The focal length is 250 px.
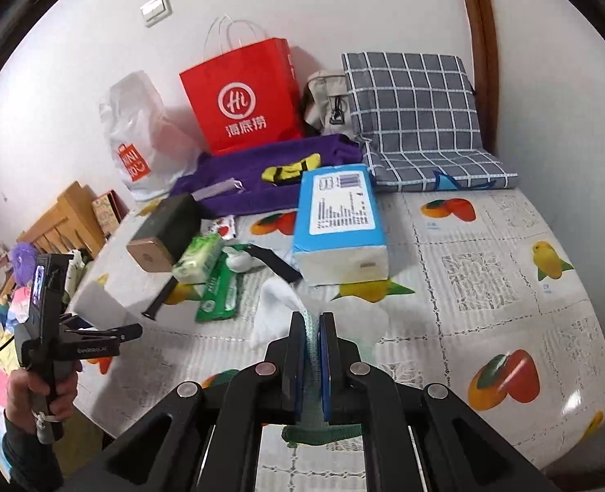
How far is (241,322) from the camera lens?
25.3cm

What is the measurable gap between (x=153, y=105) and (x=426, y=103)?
0.571 meters

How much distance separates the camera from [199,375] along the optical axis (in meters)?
0.216

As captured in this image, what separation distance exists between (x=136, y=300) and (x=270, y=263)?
228 mm

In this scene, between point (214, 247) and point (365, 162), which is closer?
point (214, 247)

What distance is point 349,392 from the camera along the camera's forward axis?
0.218 feet

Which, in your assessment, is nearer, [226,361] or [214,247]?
[226,361]

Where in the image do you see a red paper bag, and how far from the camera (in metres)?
[242, 96], 0.457 metres

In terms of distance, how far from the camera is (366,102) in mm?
390

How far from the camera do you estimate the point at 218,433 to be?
4.5cm

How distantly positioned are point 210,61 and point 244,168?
0.866ft

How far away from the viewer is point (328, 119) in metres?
0.488

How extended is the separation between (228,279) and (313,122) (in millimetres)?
392

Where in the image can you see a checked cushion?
(413, 117)

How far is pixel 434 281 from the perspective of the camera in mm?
234

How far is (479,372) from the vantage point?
0.506ft

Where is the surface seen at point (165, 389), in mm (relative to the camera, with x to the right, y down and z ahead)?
(-149, 152, 208)

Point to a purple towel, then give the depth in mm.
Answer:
(258, 158), 533 mm

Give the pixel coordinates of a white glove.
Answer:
(279,304)

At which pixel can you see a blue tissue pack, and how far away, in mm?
[340,231], 237 mm

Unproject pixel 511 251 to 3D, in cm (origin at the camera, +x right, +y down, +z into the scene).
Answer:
(25.6, 0.4, 23.0)

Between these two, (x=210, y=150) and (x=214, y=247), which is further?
(x=210, y=150)

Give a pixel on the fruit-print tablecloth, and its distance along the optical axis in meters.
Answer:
(491, 284), 0.211 meters
